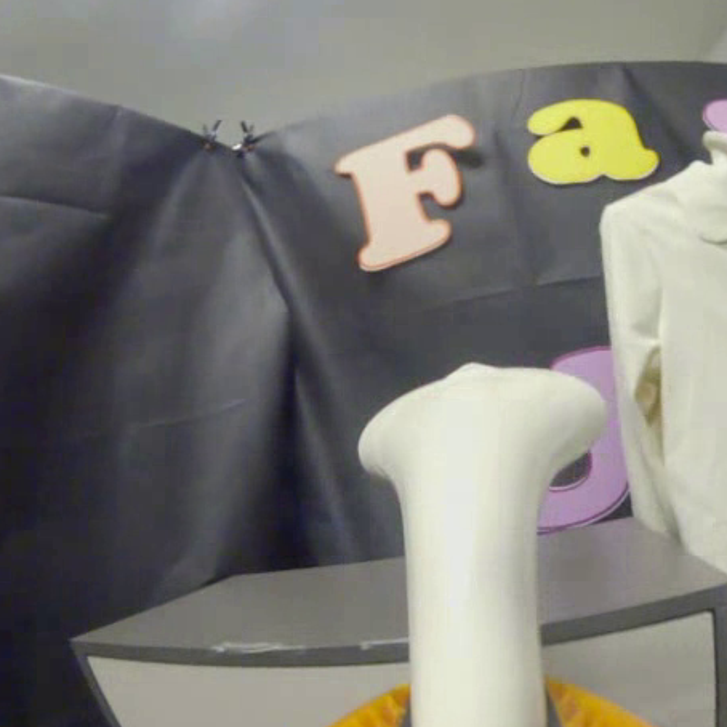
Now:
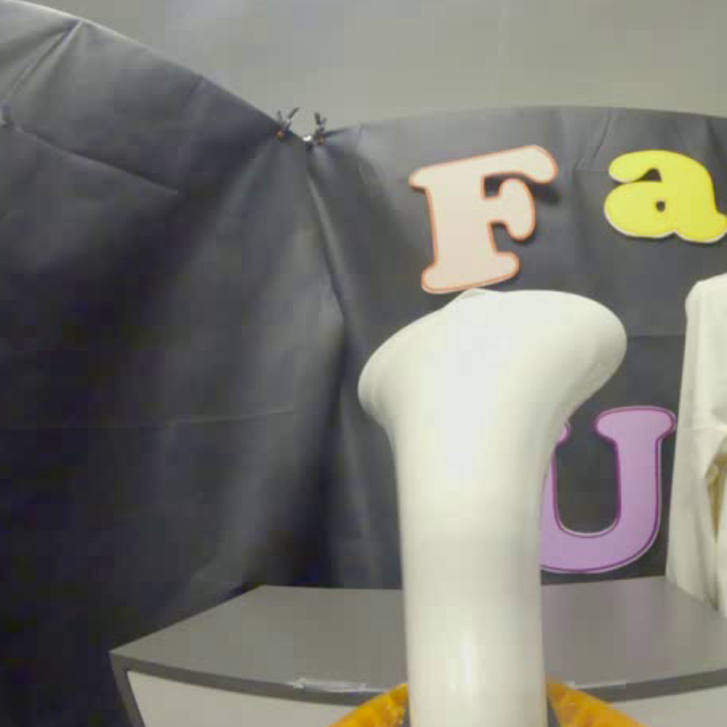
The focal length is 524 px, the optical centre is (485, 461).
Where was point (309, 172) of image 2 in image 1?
[243, 178]
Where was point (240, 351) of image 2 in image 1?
[189, 352]
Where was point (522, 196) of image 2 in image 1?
[445, 164]
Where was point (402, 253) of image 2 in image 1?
[338, 239]
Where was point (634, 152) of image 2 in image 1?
[552, 105]
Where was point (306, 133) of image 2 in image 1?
[234, 142]
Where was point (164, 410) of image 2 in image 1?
[120, 416]
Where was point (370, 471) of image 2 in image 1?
[335, 452]
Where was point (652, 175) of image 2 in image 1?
[572, 124]
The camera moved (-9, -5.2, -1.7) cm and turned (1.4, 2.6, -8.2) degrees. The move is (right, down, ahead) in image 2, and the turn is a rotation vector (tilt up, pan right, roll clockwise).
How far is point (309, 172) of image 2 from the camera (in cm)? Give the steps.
Same point in image 1: (243, 178)
Lens distortion: too large to triangulate
Depth by eye ≈ 86.3 cm
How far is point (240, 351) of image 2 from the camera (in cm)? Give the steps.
Same point in image 1: (189, 352)
Lens distortion: too large to triangulate
Depth by eye ≈ 67.6 cm
